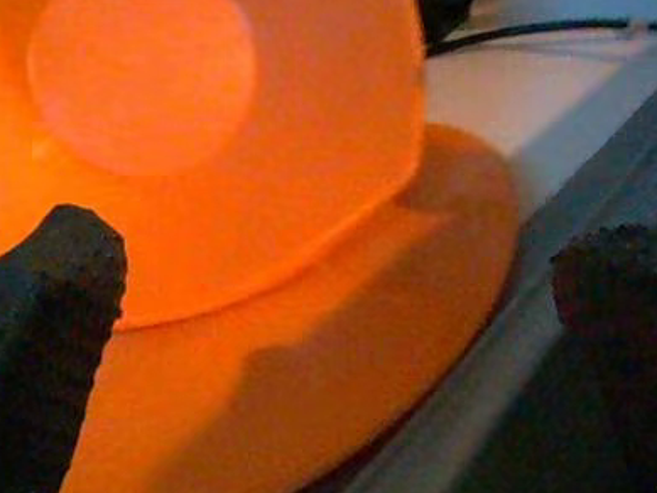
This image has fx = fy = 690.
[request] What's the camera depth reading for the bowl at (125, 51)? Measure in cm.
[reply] It's 24.8 cm away.
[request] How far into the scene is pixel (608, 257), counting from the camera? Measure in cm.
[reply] Depth: 9.1 cm.
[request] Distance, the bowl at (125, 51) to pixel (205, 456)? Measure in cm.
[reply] Straight line: 15.6 cm.
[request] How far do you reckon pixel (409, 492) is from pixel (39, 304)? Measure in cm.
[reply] I'd say 11.4 cm.
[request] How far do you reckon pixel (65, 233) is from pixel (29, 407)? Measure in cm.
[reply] Roughly 2.5 cm in a straight line.
